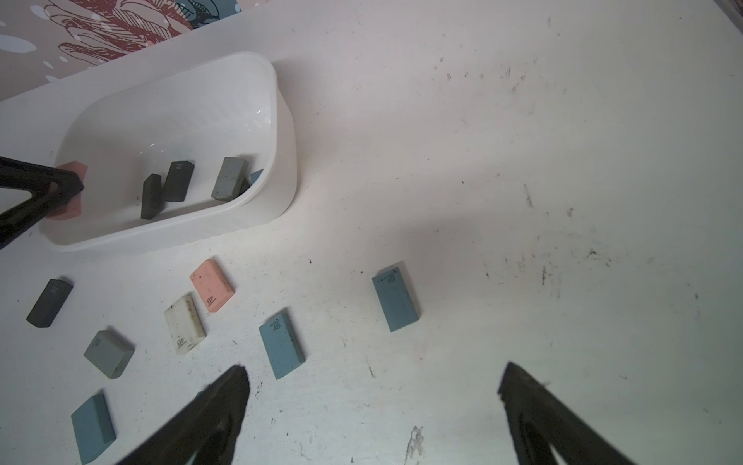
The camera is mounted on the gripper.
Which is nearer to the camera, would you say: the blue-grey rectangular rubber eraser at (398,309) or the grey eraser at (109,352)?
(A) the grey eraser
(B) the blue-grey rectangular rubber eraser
B
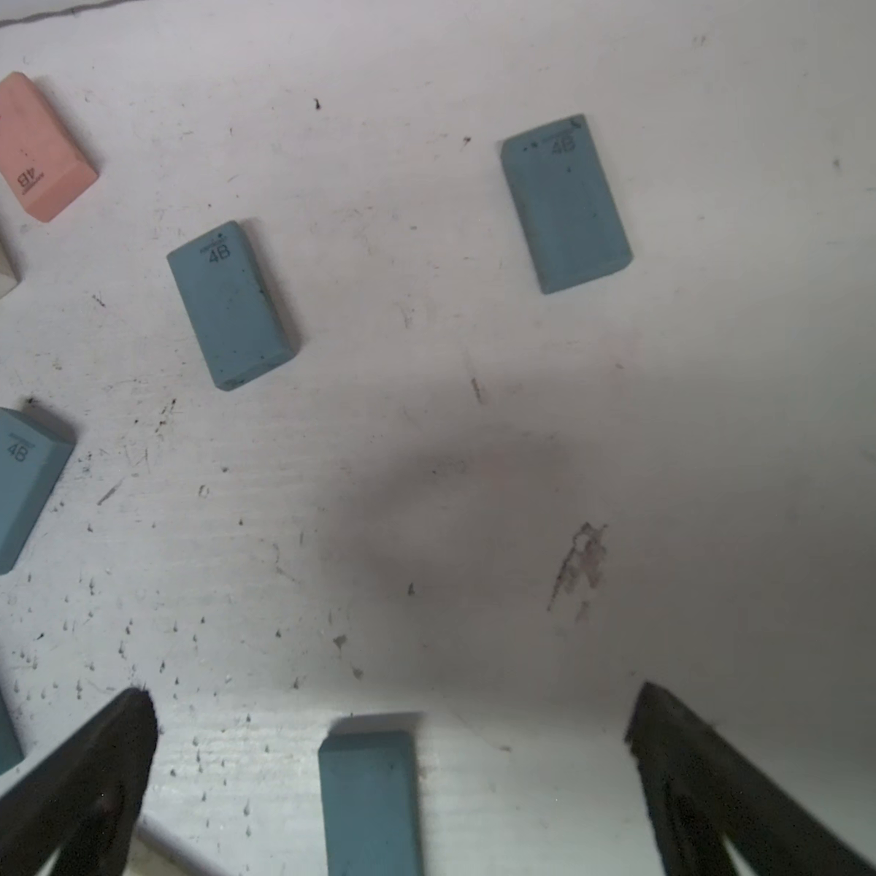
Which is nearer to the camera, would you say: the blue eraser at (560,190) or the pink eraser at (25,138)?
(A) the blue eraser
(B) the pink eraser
A
